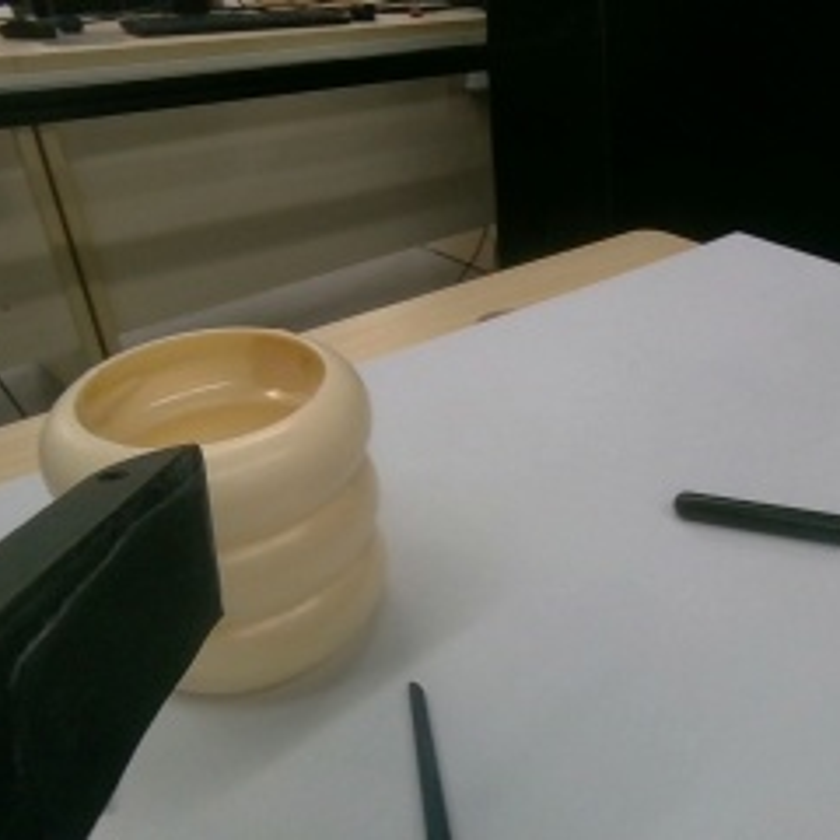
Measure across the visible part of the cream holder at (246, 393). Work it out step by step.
Actual span ≈ 12.9 cm
Edges: (145, 345), (348, 647)
Apparent span = √((348 − 145)² + (647 − 345)²) = 364 px
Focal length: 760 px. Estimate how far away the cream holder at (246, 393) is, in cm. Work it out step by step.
Depth = focal length × actual span ÷ apparent span = 760 × 12.9 ÷ 364 = 26.9 cm
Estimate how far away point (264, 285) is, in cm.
162.8
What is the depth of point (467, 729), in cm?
25.1
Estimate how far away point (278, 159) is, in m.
1.539
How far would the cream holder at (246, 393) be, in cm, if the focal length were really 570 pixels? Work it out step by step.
Depth = focal length × actual span ÷ apparent span = 570 × 12.9 ÷ 364 = 20.2 cm
